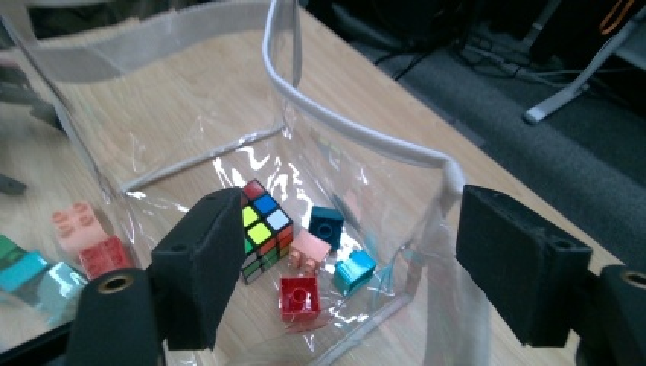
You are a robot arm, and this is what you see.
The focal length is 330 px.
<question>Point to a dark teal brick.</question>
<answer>column 328, row 224</answer>
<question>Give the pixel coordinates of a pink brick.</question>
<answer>column 310, row 249</answer>
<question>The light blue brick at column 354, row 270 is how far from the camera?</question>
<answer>28.3cm</answer>
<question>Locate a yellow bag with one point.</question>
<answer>No yellow bag in view, so I can't say.</answer>
